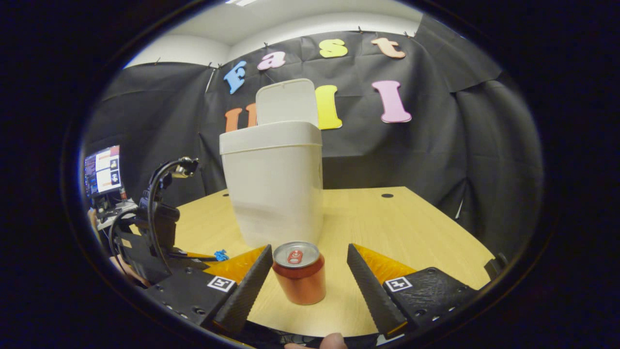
At which pixel can you see a red pop can, and how far away, in centimeters? Write "not visible" for anything that's not in the picture.
(x=299, y=274), 12 cm
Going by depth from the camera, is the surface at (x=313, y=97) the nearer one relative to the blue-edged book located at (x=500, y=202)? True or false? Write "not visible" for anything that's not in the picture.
not visible
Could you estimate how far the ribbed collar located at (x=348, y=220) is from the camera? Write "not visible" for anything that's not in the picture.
not visible
Depth estimate for the bin located at (x=273, y=189), please. Write "not visible" for anything that's not in the picture.
Looks like 27 cm.
